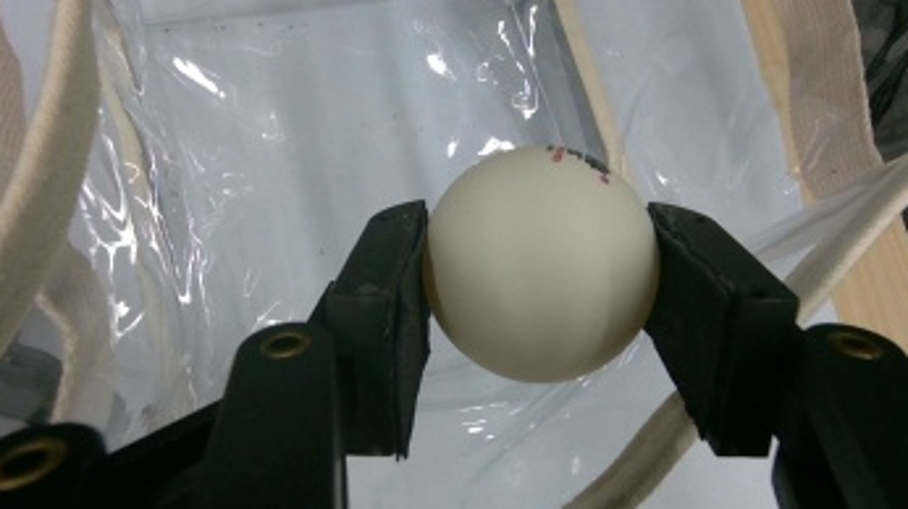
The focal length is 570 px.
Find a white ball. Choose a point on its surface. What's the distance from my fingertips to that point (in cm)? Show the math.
Where the fingertips would meet: pixel (534, 247), depth: about 11.2 cm
White ball: pixel (541, 261), depth: about 8.2 cm
Forward = object depth - fingertip depth = 8.2 - 11.2 = -3.0 cm
Right of the fingertips: about -0.1 cm
Down from the fingertips: about 0.0 cm
Straight-line distance = sqrt(forward^2 + right^2 + down^2) = sqrt((-3.0)^2 + (-0.1)^2 + 0.0^2) = 3.0 cm
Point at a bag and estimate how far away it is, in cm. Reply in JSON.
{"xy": [300, 64], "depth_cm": 30.3}
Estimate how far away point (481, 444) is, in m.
0.28
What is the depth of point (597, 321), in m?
0.08
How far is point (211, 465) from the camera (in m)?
0.05
